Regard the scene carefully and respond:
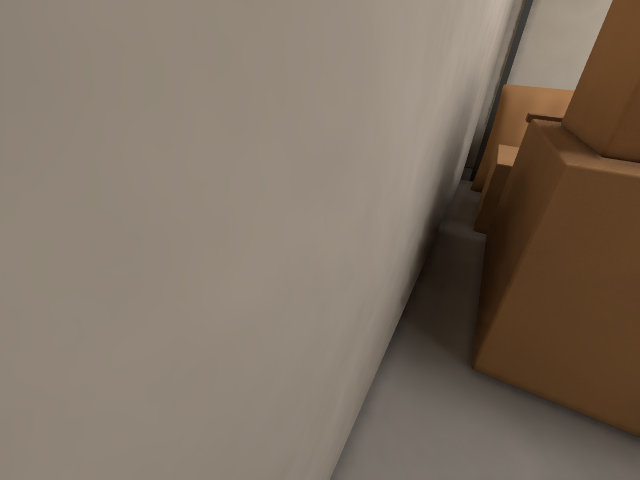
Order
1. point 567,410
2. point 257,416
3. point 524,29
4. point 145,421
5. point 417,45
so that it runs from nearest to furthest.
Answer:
point 145,421 → point 257,416 → point 417,45 → point 567,410 → point 524,29

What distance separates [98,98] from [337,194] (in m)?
0.206

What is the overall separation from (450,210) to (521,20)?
62.15 inches

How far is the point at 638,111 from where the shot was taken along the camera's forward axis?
76.2 centimetres

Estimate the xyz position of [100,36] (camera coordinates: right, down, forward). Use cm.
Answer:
(-6.0, -5.6, 8.8)

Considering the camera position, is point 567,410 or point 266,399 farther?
point 567,410

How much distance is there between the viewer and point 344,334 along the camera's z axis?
46.7 cm

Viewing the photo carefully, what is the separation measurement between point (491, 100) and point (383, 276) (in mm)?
2833

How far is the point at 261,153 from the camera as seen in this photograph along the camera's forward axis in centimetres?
16.7

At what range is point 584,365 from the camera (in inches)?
35.87

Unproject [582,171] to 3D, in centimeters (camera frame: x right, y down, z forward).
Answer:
(60.7, -15.8, 73.7)

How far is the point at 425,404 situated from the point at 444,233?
4.170ft

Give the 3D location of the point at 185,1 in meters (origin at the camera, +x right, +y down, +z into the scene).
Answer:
(-0.045, -0.080, 0.107)

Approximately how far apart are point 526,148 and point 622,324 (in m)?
0.898

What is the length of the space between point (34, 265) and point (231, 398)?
161mm

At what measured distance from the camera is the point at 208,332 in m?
0.170

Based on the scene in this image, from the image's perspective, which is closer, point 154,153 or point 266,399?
point 154,153

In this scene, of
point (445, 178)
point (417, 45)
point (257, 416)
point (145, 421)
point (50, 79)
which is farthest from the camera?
point (445, 178)

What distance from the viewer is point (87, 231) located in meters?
0.100

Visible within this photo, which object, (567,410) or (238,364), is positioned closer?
(238,364)

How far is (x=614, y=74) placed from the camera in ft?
3.015

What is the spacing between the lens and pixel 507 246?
1.134m

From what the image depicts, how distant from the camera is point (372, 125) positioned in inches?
12.34
